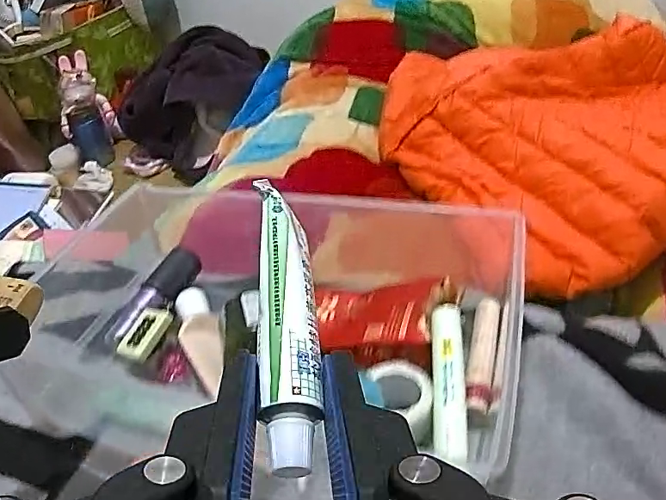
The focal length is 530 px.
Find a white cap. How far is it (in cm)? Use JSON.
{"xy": [290, 433], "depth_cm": 10.5}
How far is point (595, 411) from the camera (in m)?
0.22
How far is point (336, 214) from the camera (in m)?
0.31
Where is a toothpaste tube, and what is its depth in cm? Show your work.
Location: (290, 348)
Endpoints: (258, 329), (316, 327)
Size in pixels = sqrt((316 - 258)^2 + (329 - 327)^2) = 58 px
Physical size ≈ 1.4 cm
Depth = focal length * physical size / size in pixels = 530 * 1.4 / 58 = 12.8 cm
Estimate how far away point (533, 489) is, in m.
0.21
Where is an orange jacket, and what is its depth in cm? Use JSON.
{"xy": [619, 157], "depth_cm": 43.3}
